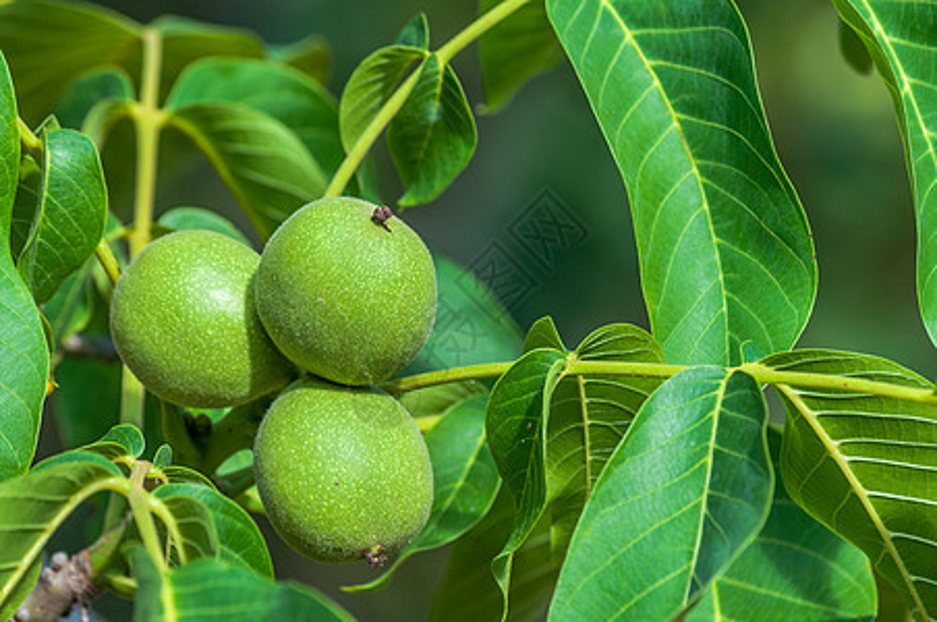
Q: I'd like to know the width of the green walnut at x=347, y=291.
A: About 4.4 cm.
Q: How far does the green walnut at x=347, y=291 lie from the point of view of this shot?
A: About 39.3 cm.
